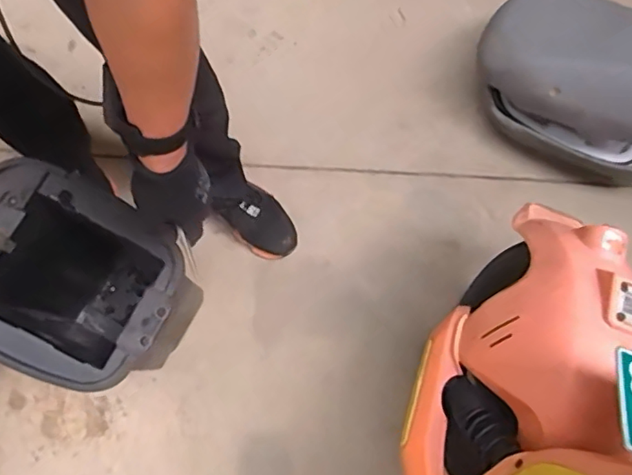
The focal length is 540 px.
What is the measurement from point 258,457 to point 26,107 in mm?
701

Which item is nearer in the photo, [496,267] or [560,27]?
[496,267]

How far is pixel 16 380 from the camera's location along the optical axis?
1003 millimetres

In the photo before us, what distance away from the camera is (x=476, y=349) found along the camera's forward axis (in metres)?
0.707

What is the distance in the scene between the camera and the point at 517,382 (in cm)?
64.2

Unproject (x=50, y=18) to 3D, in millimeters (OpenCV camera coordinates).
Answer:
(-566, -467, 1113)

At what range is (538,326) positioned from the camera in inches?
25.69

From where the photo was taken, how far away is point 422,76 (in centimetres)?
113.8

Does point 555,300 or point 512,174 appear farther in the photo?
point 512,174

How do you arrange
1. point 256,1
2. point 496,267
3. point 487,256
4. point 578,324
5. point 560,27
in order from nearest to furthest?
point 578,324, point 496,267, point 560,27, point 487,256, point 256,1

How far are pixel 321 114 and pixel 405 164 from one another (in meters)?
0.199

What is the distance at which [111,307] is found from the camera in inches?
40.01

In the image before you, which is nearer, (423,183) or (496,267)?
(496,267)

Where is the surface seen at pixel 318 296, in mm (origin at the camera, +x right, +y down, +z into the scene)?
(4, 112, 1050)

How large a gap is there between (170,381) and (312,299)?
304mm

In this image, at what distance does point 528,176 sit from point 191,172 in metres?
0.758

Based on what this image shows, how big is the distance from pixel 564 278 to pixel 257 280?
567 millimetres

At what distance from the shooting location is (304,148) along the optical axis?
1080 mm

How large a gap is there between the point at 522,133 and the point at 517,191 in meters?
0.114

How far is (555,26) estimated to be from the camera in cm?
93.7

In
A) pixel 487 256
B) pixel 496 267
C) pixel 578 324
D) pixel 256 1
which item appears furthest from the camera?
pixel 256 1

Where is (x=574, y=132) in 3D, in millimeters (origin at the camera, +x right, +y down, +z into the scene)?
(465, -189, 984)

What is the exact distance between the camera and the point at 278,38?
1.165 metres
